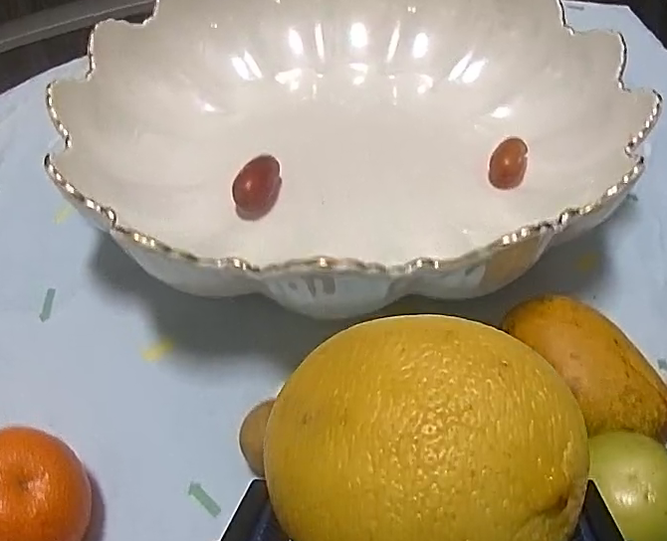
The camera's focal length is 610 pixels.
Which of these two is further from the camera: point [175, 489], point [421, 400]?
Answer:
Point [175, 489]
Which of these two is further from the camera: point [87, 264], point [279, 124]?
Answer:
Point [279, 124]
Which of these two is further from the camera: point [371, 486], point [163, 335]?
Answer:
Point [163, 335]
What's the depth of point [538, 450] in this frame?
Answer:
Roughly 8.3 centimetres
